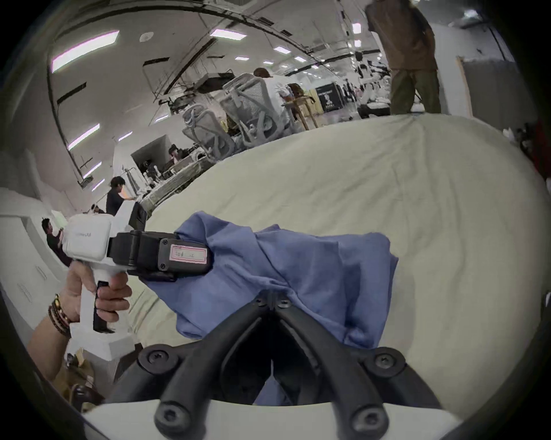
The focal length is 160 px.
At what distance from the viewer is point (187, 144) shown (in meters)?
5.770

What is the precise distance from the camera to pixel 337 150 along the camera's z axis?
44.0 cm

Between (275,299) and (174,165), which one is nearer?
(275,299)

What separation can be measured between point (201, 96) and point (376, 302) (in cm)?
871.8

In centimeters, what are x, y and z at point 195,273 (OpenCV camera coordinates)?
(-8.1, 5.4, 14.7)

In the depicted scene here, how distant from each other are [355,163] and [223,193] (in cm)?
40.4

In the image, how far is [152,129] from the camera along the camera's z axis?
478.9 cm

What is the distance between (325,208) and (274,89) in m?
1.521

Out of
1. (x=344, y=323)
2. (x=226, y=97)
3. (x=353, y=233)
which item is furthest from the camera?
(x=226, y=97)

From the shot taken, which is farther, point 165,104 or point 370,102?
point 165,104

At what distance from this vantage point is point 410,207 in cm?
17.5

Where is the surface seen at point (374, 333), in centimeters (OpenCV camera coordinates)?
(6.1, 7.0, 7.2)

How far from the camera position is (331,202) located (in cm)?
25.6

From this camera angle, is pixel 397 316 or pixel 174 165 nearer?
pixel 397 316

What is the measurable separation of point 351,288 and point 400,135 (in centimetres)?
54.3

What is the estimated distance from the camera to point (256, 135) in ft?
4.330

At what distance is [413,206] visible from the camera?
0.175 m

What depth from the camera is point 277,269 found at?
0.112 m

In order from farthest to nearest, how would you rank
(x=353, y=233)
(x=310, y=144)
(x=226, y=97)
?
(x=226, y=97) → (x=310, y=144) → (x=353, y=233)

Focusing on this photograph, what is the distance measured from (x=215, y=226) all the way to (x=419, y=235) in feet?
0.762

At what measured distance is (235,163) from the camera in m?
0.904

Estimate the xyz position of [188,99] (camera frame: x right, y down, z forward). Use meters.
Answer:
(-3.895, -5.441, 5.328)

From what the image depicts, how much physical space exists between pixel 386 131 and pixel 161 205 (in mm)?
1701
